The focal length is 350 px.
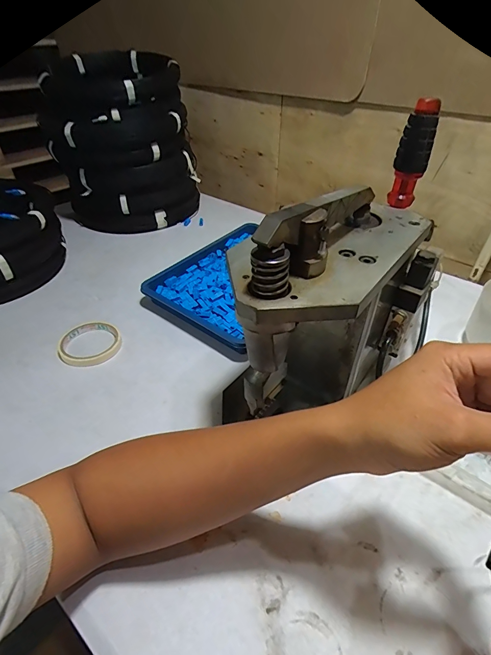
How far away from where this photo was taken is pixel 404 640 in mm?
287

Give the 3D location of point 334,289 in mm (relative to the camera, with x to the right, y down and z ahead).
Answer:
(71, -30, 280)

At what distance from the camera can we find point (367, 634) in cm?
29.0

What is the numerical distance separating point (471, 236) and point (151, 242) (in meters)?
0.699

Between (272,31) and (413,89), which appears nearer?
(413,89)

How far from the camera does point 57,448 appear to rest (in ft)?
1.370

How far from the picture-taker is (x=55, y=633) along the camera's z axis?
0.413 m

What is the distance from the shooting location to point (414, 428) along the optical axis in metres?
0.198

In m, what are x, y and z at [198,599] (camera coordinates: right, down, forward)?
(-0.041, 0.239, 0.307)

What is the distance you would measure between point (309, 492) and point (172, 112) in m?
0.735

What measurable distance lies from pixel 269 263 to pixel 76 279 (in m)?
0.572

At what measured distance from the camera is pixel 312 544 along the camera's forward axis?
0.342 meters

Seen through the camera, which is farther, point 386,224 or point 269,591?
point 386,224

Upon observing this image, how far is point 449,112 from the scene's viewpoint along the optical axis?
0.640m

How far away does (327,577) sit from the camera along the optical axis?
0.321m

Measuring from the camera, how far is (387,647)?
0.284 metres

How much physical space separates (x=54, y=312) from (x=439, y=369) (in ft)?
1.932

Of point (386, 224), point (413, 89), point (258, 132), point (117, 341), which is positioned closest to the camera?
point (386, 224)

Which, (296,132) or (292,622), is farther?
(296,132)

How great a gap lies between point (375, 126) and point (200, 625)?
861mm

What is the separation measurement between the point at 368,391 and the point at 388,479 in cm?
21.4

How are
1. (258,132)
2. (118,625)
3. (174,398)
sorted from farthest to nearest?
(258,132)
(174,398)
(118,625)

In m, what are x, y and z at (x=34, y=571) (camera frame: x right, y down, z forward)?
(-0.137, 0.159, 0.228)
